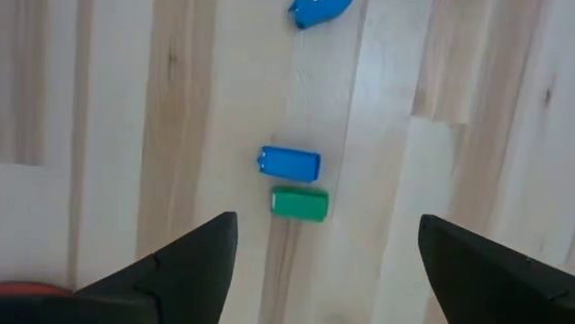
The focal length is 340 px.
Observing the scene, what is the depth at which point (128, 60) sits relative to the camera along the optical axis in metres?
0.214

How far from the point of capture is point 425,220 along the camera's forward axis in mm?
102

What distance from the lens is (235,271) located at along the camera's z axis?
24.1 cm

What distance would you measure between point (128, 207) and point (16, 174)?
71 mm

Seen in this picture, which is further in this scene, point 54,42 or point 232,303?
point 232,303

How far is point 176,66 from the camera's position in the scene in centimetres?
21.7

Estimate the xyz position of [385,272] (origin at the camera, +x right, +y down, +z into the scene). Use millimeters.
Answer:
(74, 83, 250)

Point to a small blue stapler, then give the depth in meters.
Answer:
[289,163], 0.214 meters

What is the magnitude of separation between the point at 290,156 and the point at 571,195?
226mm

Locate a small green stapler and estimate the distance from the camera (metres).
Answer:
(299, 203), 0.217 metres

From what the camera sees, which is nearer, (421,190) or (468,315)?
(468,315)

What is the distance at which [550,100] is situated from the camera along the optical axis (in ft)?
0.791

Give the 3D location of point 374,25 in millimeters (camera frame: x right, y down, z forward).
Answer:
(58, -90, 223)

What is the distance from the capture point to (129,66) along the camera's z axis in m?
0.215

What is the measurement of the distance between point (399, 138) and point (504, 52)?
9.5cm

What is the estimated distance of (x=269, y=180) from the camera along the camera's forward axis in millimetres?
233

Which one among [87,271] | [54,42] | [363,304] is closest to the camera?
[54,42]

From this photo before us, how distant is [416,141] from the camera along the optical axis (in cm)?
23.7

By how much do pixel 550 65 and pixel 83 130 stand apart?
32.4 centimetres
